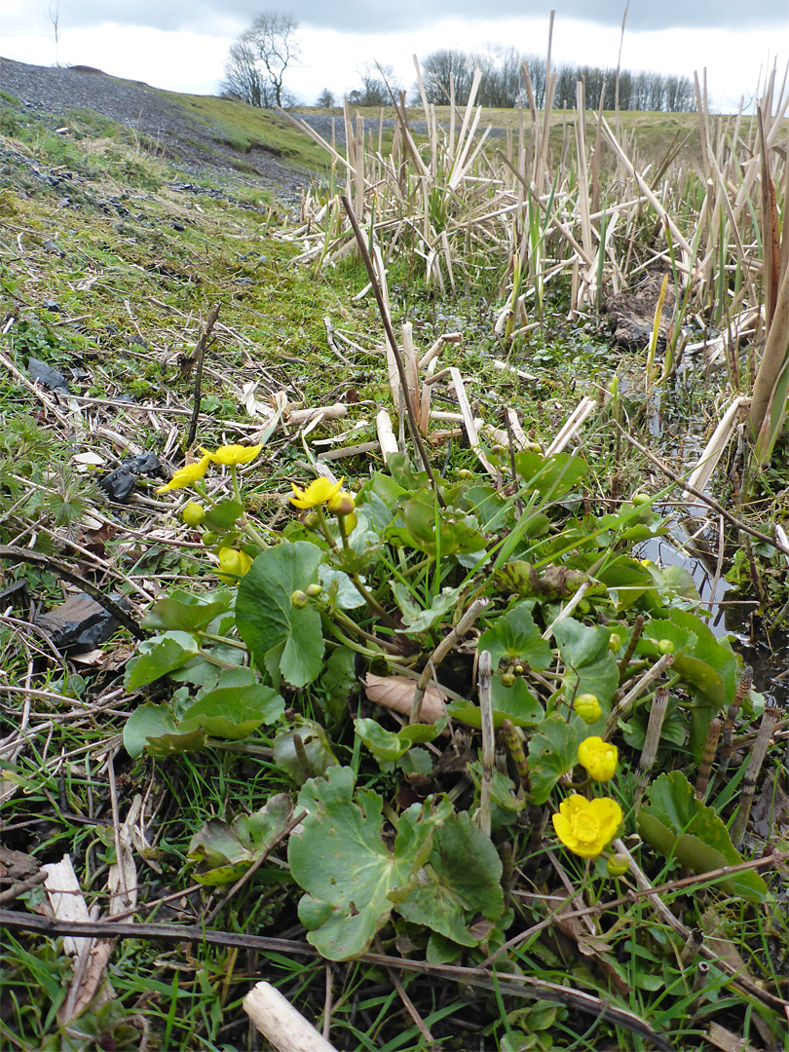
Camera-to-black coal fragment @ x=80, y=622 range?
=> about 583 mm
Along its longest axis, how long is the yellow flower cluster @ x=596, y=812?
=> about 56 mm
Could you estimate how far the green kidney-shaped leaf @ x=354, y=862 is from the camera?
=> about 396 mm
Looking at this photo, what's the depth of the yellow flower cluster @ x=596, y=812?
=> about 355 mm
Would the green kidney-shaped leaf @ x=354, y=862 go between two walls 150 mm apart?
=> yes
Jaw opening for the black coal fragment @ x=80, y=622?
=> about 45 mm
